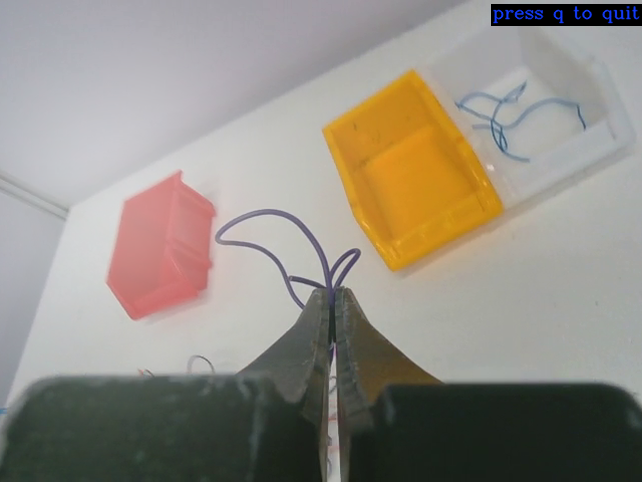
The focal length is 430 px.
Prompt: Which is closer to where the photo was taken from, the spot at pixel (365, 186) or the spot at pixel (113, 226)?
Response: The spot at pixel (365, 186)

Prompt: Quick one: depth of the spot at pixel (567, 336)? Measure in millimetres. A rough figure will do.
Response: 347 mm

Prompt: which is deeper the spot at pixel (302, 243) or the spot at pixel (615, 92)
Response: The spot at pixel (302, 243)

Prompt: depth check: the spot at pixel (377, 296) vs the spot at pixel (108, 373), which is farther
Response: The spot at pixel (108, 373)

